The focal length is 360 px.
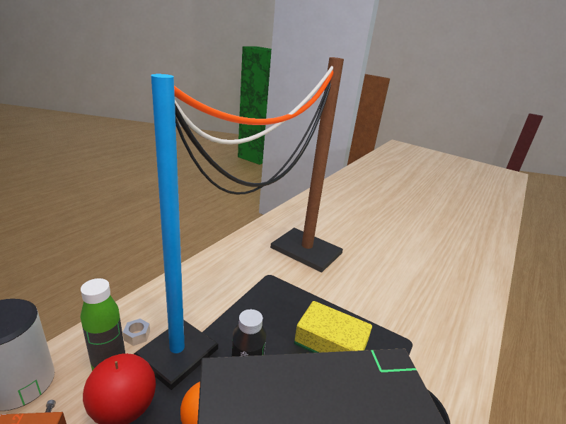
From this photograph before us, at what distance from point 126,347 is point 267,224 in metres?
0.42

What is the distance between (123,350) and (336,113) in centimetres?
142.4

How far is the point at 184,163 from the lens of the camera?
273.1cm

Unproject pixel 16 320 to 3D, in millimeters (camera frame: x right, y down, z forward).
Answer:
(-294, 120, 400)

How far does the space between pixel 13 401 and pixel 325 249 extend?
540 millimetres

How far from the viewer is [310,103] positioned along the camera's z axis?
1.858ft

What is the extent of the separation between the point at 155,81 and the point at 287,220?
58.4cm

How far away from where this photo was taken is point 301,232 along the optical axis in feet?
2.65

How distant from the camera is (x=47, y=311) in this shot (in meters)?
1.34

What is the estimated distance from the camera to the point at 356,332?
526 mm

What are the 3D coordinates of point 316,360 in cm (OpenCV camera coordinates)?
(2.5, 11.1, 27.2)

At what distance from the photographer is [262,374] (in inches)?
10.10

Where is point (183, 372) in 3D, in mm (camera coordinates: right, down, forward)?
(-129, 208, 471)

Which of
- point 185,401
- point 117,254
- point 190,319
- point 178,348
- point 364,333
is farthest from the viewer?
point 117,254

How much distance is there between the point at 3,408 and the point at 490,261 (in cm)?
88.6

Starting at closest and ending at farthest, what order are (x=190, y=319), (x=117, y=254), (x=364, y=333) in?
(x=364, y=333) → (x=190, y=319) → (x=117, y=254)

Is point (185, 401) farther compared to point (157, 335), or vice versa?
point (157, 335)

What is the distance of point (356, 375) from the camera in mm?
264

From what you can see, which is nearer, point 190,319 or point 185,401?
point 185,401

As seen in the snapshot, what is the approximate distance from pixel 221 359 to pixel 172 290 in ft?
0.65

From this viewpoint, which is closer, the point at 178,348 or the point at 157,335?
the point at 178,348

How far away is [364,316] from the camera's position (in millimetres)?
616

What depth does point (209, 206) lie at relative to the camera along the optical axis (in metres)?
2.17
